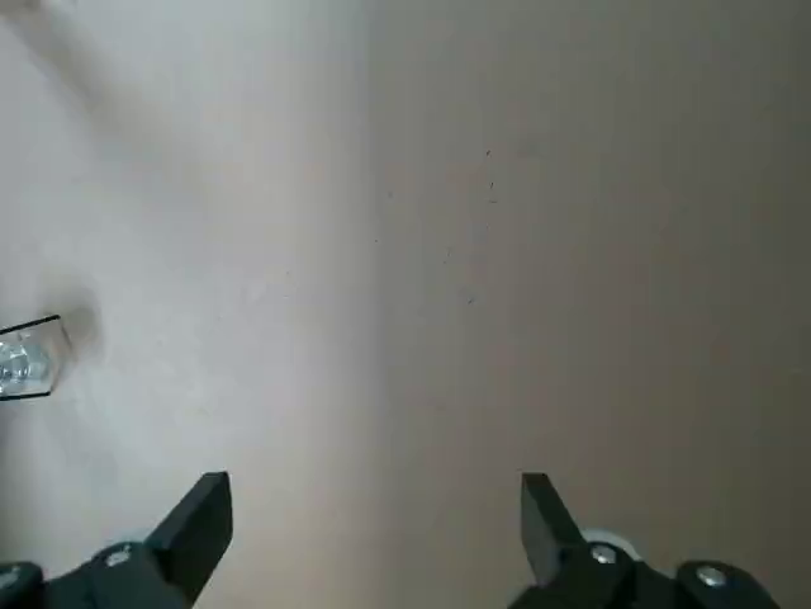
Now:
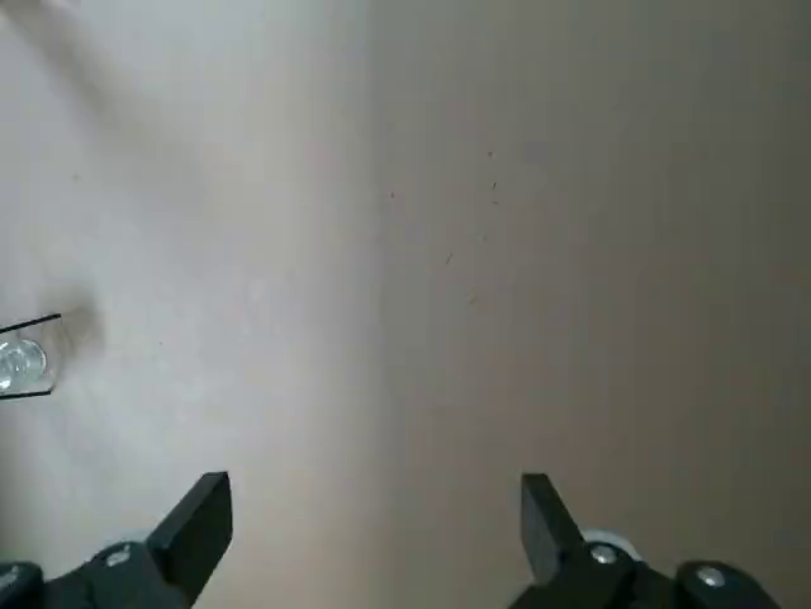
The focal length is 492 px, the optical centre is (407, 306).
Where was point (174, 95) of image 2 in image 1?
[171, 96]
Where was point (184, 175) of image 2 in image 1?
[181, 176]
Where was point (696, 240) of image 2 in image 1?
[696, 239]
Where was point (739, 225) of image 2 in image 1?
[739, 224]
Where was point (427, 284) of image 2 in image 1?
[426, 284]
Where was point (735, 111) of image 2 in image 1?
[735, 108]
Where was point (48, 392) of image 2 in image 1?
[47, 394]
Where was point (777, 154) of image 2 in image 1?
[778, 152]
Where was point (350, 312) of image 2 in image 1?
[348, 313]
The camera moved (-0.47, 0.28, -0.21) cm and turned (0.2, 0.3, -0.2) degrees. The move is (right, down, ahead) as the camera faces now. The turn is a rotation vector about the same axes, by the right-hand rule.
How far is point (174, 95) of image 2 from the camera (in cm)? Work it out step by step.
In image 1: (171, 96)
Lens distortion: small
With the camera's turn undone = (171, 96) rotated by (-0.2, -0.3, 0.2) degrees = (169, 97)
Disparity in x = 169 − 174 = -5 px, too small to triangulate
Depth by eye ≈ 58.5 cm
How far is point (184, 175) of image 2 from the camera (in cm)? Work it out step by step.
In image 1: (181, 176)
Lens distortion: small
With the camera's turn undone = (181, 176) rotated by (-0.2, -0.3, 0.2) degrees = (179, 177)
Disparity in x = 179 − 184 = -5 px, too small to triangulate
Depth by eye ≈ 59.6 cm
